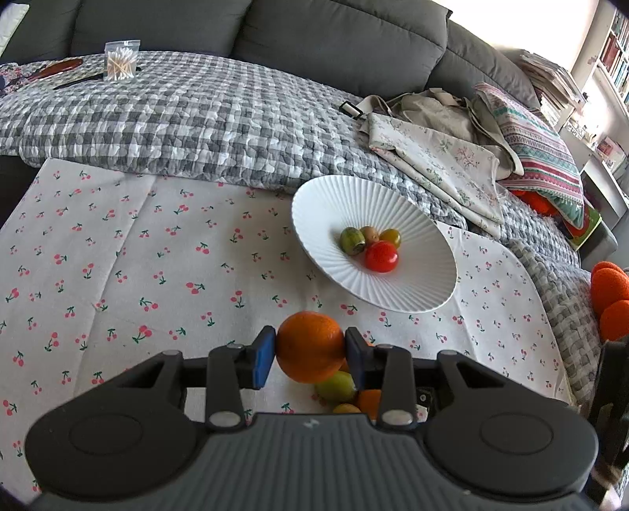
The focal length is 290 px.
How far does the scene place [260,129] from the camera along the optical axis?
0.367m

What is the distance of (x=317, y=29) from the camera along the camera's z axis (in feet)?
2.026

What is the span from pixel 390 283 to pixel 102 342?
0.970 feet

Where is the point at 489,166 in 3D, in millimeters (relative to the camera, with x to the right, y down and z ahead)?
(393, -215, 530)

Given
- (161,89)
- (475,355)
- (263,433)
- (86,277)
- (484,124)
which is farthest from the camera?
(484,124)

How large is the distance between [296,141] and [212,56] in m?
0.504

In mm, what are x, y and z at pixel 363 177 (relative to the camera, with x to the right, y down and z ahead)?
(77, -126, 408)

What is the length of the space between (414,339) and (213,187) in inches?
11.71

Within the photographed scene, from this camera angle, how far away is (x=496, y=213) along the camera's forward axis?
47.4 centimetres

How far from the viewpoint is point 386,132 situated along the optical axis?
0.487 metres

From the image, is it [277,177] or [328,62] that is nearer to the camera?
[277,177]

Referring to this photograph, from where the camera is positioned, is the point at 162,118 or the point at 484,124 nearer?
the point at 162,118

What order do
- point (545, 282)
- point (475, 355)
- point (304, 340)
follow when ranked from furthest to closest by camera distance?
point (545, 282) > point (475, 355) > point (304, 340)

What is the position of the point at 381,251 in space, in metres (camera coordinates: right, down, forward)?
(0.079, -0.014, 0.323)

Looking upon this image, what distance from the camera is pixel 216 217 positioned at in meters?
0.317

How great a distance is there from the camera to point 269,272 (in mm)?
293

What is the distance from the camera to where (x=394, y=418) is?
0.061m

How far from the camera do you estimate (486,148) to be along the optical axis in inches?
21.39

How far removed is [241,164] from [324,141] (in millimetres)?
135

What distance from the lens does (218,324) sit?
24.0cm

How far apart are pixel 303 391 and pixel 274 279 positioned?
0.114 metres

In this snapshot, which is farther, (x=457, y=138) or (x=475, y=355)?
(x=457, y=138)

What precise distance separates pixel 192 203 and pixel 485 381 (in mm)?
337
